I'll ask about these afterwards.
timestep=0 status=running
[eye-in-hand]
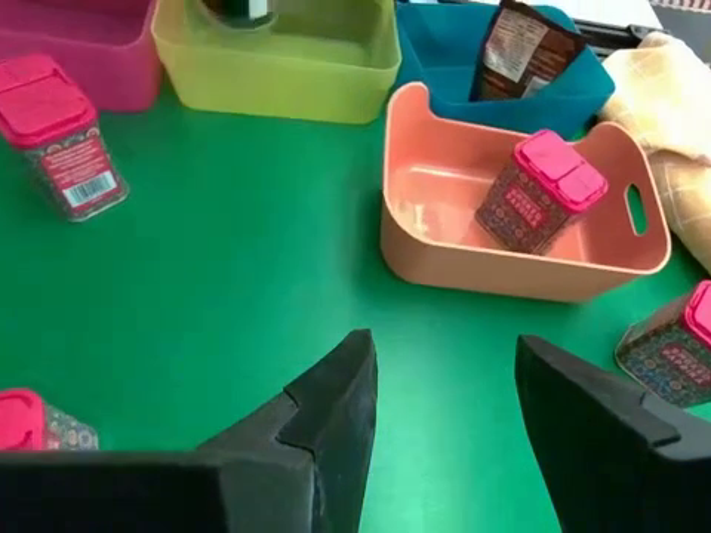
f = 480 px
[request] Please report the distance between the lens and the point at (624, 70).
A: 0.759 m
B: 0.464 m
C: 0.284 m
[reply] B
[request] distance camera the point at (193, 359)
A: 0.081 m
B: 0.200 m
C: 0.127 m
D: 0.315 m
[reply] D
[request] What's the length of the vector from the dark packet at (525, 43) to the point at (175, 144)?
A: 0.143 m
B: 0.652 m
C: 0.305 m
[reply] C
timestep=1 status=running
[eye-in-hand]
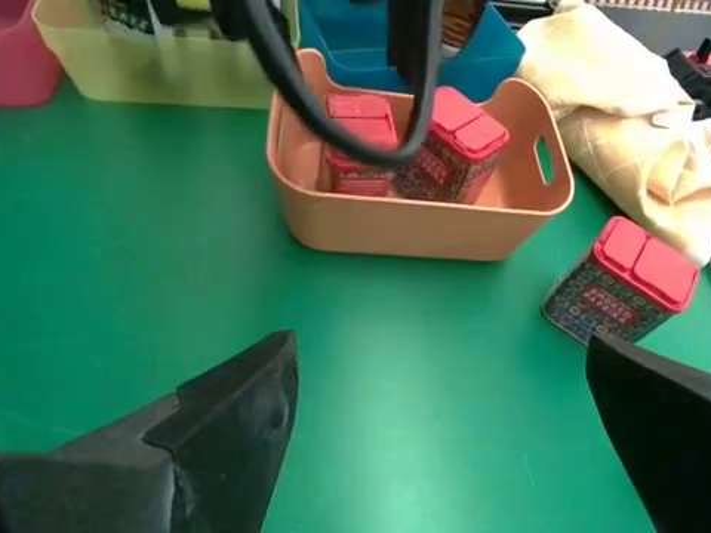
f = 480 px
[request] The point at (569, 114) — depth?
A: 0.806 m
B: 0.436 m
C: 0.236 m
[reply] B
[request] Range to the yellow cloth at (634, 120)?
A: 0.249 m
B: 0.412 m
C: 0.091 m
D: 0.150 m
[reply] B
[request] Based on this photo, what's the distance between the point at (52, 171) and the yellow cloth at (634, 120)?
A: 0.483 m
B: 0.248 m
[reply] A
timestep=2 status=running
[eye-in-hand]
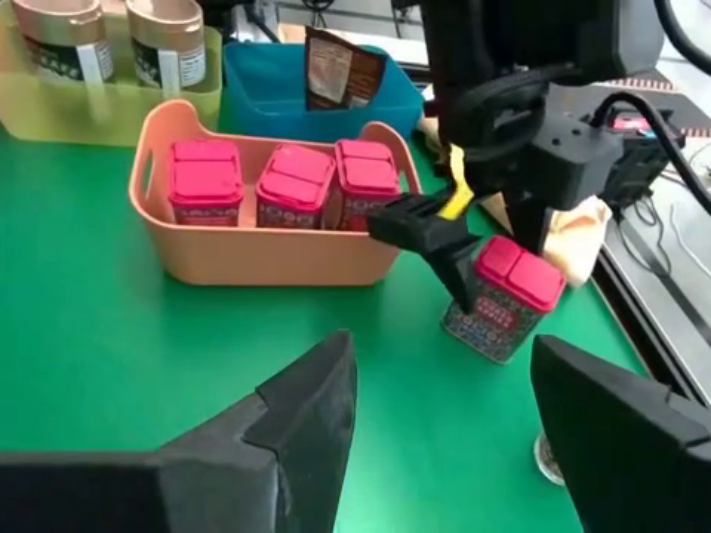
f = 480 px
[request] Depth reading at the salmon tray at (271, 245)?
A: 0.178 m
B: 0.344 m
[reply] B
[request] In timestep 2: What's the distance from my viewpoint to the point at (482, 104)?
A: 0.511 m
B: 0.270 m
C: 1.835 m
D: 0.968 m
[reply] B
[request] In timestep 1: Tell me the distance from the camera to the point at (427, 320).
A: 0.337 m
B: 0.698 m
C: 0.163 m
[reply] A
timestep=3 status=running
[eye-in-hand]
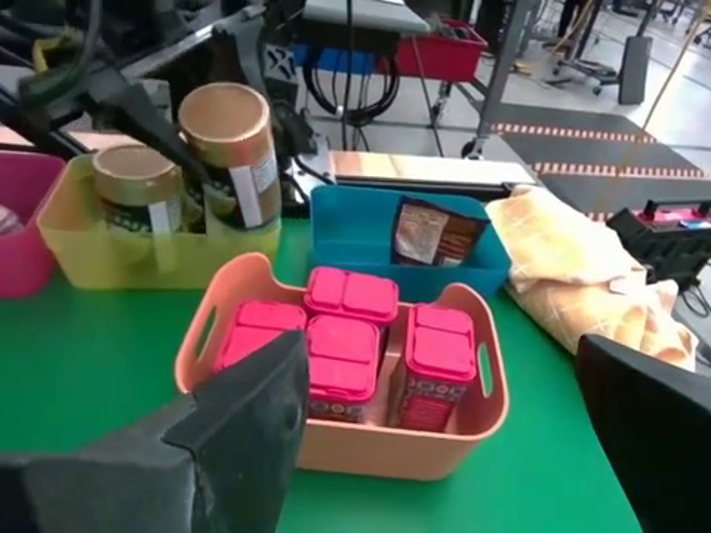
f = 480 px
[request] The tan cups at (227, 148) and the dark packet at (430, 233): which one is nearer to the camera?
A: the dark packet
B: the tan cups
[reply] B
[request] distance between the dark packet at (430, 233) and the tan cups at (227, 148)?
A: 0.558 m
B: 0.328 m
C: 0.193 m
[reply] C
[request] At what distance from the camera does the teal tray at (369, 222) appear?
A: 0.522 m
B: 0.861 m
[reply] A
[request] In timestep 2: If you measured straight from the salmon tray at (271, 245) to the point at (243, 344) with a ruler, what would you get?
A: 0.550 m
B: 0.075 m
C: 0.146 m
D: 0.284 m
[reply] B
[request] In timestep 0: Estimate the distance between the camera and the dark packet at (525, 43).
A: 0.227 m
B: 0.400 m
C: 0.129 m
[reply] B
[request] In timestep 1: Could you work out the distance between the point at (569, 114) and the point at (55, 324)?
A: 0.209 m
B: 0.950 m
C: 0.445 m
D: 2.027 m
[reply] C
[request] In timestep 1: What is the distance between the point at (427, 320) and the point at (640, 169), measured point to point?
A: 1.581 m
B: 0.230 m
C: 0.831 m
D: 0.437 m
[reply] B
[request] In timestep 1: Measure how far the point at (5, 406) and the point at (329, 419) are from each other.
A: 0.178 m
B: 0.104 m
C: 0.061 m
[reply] A
